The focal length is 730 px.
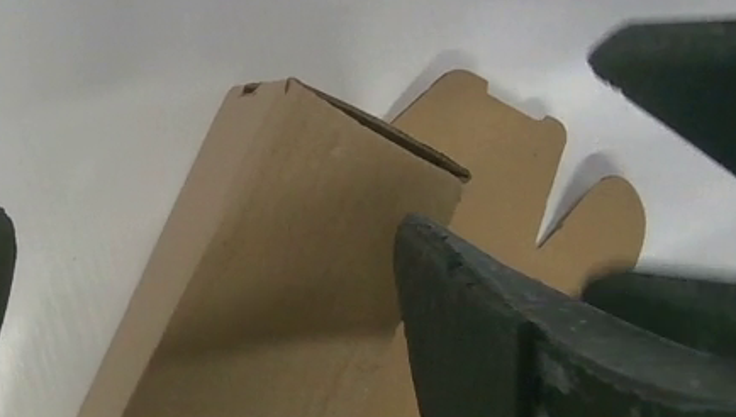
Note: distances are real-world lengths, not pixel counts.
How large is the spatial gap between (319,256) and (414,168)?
0.098 feet

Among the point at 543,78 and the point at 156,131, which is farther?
the point at 543,78

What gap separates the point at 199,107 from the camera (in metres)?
0.24

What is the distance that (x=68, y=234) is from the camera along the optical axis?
0.23m

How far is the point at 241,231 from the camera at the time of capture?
164 millimetres

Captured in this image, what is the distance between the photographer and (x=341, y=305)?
17.4 centimetres

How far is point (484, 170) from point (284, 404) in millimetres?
147

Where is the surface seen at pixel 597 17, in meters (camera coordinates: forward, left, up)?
(0.302, -0.089, 0.076)

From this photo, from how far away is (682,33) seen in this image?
0.16 meters

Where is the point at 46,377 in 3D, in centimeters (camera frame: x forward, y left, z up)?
(23.9, 10.9, -5.8)

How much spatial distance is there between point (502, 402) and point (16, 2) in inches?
7.57

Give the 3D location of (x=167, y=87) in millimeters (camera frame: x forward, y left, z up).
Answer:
(237, 68, 41)

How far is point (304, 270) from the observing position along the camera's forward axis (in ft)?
0.56

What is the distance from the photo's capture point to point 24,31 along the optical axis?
214 millimetres

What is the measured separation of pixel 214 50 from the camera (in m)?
0.24

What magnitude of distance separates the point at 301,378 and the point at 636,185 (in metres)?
0.20

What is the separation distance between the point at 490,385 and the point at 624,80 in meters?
0.10

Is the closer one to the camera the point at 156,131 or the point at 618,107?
the point at 156,131

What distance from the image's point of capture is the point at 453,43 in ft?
0.91

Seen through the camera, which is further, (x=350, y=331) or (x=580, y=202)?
(x=580, y=202)

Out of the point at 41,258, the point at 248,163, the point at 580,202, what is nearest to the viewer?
the point at 248,163

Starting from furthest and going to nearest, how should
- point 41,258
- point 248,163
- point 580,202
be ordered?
point 580,202
point 41,258
point 248,163

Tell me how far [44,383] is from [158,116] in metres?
0.10
